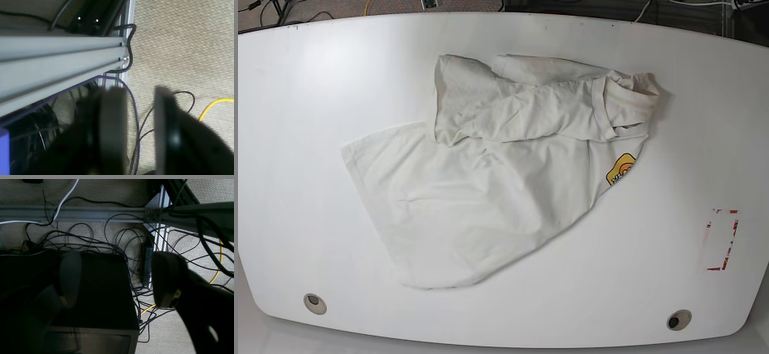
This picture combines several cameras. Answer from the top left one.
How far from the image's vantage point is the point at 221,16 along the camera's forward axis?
62.5 centimetres

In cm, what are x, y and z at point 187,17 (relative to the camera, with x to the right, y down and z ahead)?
(15.6, -15.1, 63.9)

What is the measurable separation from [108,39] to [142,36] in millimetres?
206

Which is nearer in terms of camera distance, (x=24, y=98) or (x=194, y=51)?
(x=24, y=98)

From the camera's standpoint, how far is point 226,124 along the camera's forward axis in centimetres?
66.1

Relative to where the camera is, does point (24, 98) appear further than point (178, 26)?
No

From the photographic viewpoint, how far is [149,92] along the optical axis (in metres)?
0.683

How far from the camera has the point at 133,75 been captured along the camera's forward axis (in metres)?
0.684

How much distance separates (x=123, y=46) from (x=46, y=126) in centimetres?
28.4

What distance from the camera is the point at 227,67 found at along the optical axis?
63.9 cm

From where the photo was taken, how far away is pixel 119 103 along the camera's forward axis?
9.6 centimetres

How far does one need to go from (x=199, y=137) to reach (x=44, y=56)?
212mm

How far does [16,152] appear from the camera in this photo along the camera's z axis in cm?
62.5

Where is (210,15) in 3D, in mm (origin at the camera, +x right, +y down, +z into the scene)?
(203, -154, 629)

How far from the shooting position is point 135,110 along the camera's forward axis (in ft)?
2.283

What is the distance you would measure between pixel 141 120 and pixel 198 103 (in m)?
0.145

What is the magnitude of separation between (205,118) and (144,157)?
181mm

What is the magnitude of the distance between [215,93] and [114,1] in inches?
12.26

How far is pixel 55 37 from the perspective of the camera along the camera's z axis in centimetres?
28.8

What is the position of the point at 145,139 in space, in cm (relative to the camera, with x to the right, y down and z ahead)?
(7.2, 13.0, 70.5)
